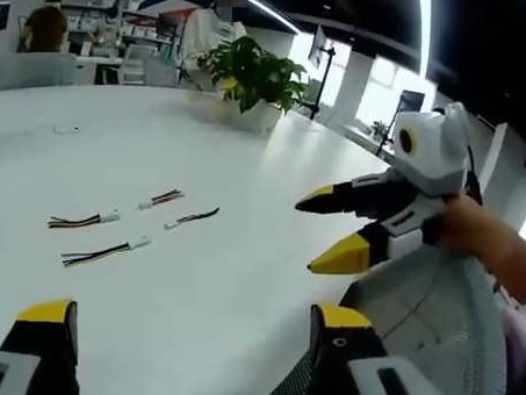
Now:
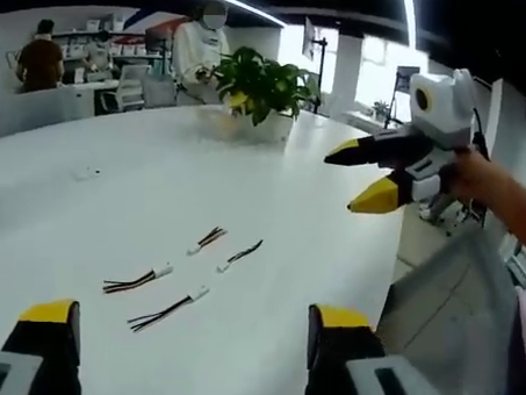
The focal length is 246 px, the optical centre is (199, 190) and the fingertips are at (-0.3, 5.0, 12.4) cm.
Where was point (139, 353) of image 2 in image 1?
[64, 287]
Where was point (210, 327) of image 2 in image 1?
[142, 276]
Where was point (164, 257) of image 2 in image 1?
[114, 204]
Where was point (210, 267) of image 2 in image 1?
[158, 223]
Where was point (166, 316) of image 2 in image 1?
[101, 257]
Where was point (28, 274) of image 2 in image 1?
out of view
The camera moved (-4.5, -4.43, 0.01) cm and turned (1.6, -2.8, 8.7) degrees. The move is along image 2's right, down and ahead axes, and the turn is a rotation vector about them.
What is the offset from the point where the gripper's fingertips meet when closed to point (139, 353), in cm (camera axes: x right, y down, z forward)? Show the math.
In image 1: (64, 287)
Lens distortion: too large to triangulate
Estimated depth ≈ 19.8 cm
Right of the camera ≈ -5.9 cm
Down from the camera ≈ 16.0 cm
Offset = (right, down, depth) - fingertips = (-5.9, 16.0, 19.8) - (-0.3, 5.0, 12.4) = (-5.6, 11.0, 7.4) cm
Between the fingers? no
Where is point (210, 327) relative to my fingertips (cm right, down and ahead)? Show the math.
In image 1: (142, 276)
Lens distortion: too large to triangulate
Estimated depth ≈ 23.5 cm
Right of the camera ≈ 1.2 cm
Down from the camera ≈ 14.6 cm
Offset = (right, down, depth) - fingertips = (1.2, 14.6, 23.5) - (-0.3, 5.0, 12.4) = (1.5, 9.6, 11.1) cm
Between the fingers? no
